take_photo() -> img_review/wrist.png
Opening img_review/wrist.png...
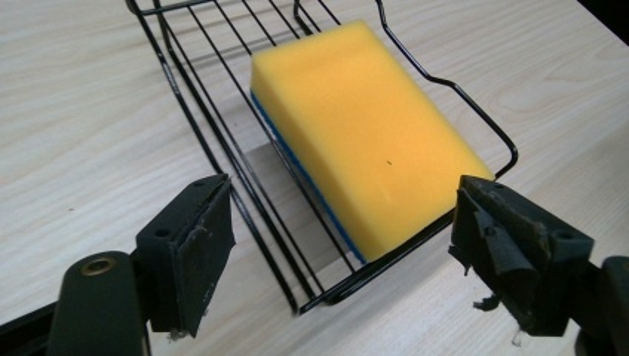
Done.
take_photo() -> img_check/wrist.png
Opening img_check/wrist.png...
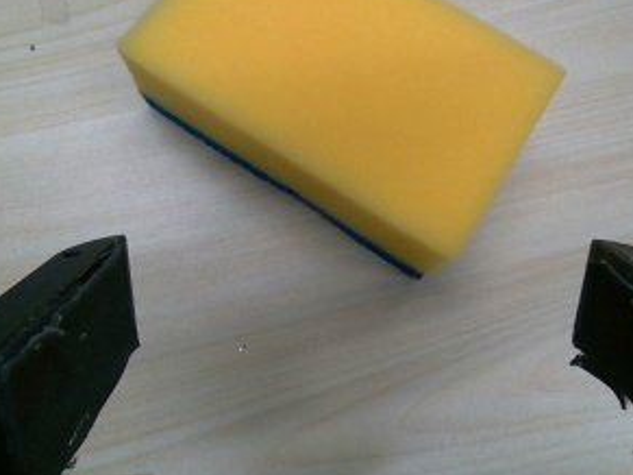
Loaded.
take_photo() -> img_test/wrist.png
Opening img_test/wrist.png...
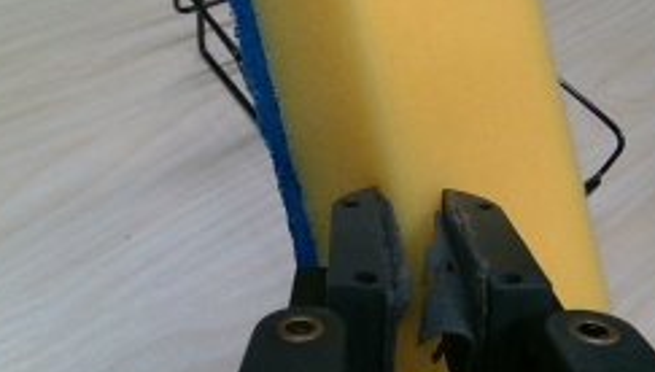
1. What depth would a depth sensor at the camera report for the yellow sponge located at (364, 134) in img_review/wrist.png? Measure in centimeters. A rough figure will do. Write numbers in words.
fifteen centimetres
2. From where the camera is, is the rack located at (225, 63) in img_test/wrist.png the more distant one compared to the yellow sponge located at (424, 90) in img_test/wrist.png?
yes
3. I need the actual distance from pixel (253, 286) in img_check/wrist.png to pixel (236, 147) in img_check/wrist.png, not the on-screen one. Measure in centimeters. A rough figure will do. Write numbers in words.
four centimetres
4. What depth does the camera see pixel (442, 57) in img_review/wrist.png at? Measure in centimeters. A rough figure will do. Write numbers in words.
twenty-eight centimetres
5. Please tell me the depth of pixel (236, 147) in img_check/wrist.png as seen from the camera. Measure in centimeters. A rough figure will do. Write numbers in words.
fifteen centimetres
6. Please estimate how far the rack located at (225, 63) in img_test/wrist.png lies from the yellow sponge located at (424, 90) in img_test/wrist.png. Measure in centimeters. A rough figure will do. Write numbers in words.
twenty-five centimetres
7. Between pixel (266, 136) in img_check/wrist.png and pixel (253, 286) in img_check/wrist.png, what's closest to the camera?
pixel (266, 136) in img_check/wrist.png
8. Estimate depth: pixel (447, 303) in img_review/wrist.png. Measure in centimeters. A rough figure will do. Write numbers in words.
nineteen centimetres
